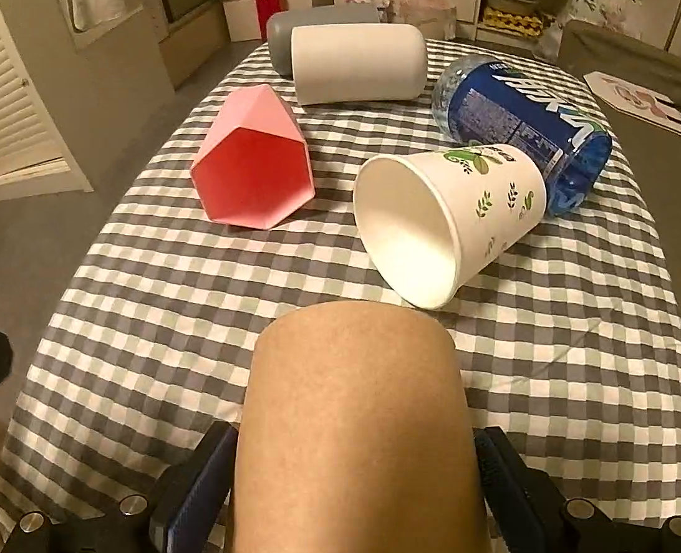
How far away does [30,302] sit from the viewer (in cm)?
84.6

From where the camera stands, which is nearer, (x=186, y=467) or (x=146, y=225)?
(x=186, y=467)

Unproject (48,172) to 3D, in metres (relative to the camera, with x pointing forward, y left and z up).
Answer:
(1.025, 1.014, 0.402)

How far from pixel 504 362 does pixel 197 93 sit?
1605mm

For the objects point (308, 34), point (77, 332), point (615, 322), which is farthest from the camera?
point (308, 34)

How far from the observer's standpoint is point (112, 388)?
6.60 inches

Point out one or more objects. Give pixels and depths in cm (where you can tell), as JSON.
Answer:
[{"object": "blue-labelled bottle", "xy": [527, 121], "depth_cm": 18.4}, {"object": "white paper cup", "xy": [446, 221]}, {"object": "checked table", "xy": [140, 308], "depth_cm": 19.2}, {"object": "pink faceted cup", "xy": [252, 171], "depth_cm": 19.4}, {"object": "brown cup", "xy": [355, 470], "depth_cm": 7.6}, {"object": "grey cup", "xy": [279, 42], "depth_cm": 29.8}]

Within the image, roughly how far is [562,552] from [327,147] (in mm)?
261

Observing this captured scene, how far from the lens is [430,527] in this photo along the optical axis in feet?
0.225

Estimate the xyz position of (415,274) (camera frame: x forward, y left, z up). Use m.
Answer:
(0.182, -0.036, 0.001)

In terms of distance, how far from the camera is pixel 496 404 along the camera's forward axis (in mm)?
152

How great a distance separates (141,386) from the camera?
167 millimetres

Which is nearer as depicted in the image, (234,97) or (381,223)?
(381,223)

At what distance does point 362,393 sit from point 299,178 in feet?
0.478

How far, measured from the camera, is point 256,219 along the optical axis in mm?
218

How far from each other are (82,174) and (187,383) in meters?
1.222

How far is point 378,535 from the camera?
6.6cm

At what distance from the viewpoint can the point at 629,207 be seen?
0.719ft
